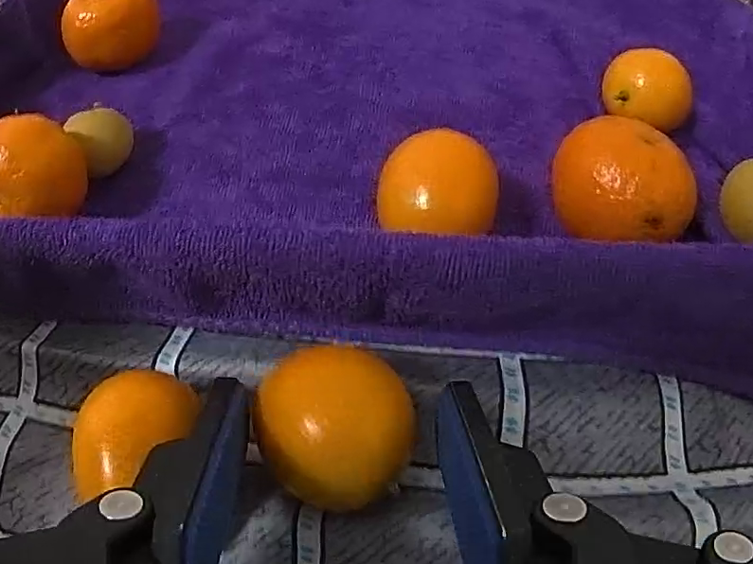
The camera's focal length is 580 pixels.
> Given that the oval orange fruit at (137, 409) won't move, must the purple towel at (316, 42) go left or right to reach it?
left
> Would the robot find the round orange at (331, 414) too wide for its fingers, which open to 50 millimeters? True or false?
false
> To put the round orange at (331, 414) at the purple towel at (316, 42), which way in the frame must it move? Answer with up or down.
up
> Answer farther or closer: relative to the camera, which way must the purple towel at (316, 42) move to reach the oval orange fruit at (137, 409)?
closer
> Tell me whether the purple towel at (316, 42) needs to go down or up in the image to reach the oval orange fruit at (137, 409).
down
> Horizontally, relative to the round orange at (331, 414), is the oval orange fruit at (137, 409) left or right in the picture?
left
